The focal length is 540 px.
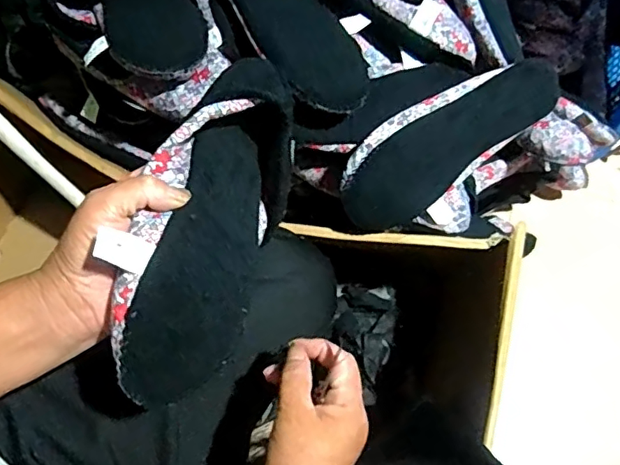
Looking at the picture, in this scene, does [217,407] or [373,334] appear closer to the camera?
[217,407]

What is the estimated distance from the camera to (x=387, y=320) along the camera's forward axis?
2.557 ft

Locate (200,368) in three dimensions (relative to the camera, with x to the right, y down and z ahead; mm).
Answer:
(-72, 90, 358)

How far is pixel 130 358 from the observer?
1.056ft

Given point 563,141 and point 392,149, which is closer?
point 392,149

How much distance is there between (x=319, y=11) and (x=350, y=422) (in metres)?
0.398

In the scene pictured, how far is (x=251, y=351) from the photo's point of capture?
1.515 feet

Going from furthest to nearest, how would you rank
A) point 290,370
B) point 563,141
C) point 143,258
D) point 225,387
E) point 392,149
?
point 563,141
point 392,149
point 225,387
point 290,370
point 143,258

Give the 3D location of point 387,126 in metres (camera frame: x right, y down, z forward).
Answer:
(0.079, -0.109, 0.557)

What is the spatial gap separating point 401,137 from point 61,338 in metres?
0.368

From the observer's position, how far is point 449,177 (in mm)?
580

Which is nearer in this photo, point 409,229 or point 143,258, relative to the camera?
point 143,258

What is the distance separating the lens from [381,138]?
55.5cm

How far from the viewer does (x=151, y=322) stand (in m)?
0.325

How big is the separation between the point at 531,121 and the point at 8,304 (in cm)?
52.5

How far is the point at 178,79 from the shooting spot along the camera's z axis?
0.522m

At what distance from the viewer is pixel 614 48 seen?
92.5 cm

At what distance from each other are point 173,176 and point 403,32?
0.346m

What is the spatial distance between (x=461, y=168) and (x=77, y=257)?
40.6 centimetres

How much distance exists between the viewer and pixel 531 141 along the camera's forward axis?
73.5 centimetres

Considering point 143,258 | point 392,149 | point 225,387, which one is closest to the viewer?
point 143,258

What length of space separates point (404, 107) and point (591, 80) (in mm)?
494

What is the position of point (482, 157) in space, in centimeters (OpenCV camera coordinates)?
(19.0, -8.3, 59.8)
